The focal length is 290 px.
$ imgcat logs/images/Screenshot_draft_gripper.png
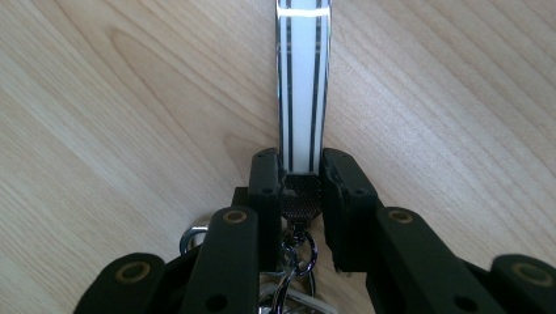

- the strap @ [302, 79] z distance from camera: 8.1cm
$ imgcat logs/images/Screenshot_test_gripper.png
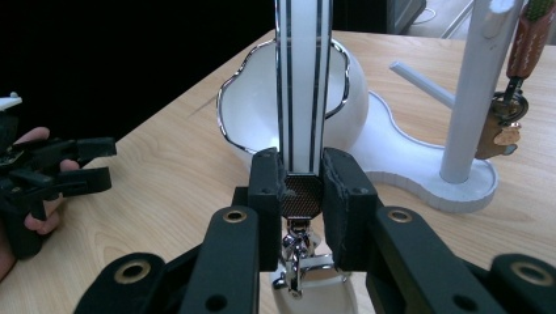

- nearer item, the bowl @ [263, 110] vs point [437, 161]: point [437, 161]
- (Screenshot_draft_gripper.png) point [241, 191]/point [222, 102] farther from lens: point [222, 102]
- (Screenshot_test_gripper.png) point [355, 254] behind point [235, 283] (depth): 2.9cm
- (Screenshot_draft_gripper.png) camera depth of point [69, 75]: 10.8cm
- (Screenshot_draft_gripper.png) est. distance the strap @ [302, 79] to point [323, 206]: 4.0cm
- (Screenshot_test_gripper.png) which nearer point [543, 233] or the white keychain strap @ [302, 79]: the white keychain strap @ [302, 79]
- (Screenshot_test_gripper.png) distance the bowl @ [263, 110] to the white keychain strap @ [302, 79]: 22.1cm
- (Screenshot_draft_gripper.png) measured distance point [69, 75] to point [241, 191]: 8.5cm
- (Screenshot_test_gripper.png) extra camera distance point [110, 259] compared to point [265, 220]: 19.8cm
